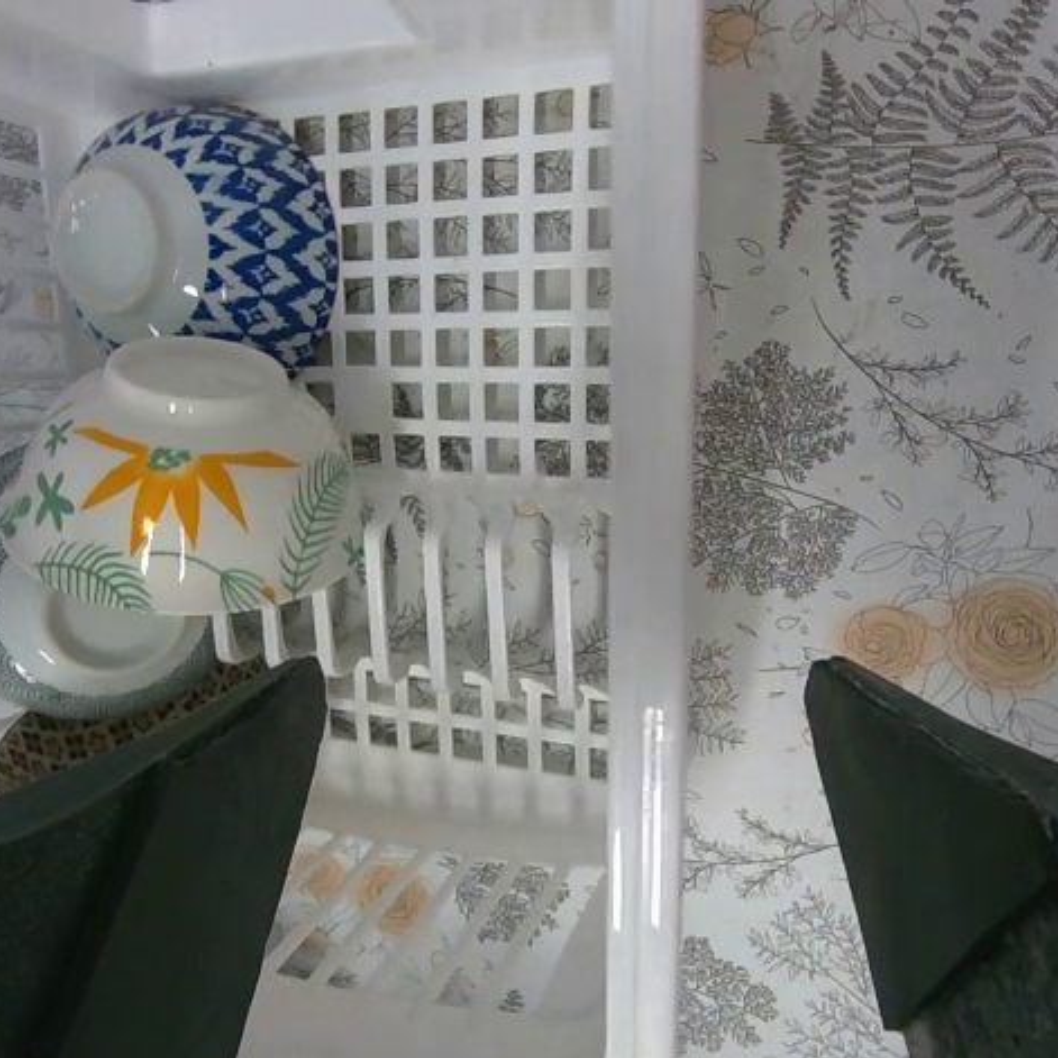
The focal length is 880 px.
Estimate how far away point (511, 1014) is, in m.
0.261
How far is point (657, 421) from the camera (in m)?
0.172
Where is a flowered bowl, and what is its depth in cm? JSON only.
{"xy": [185, 481], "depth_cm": 25.8}
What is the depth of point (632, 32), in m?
0.161
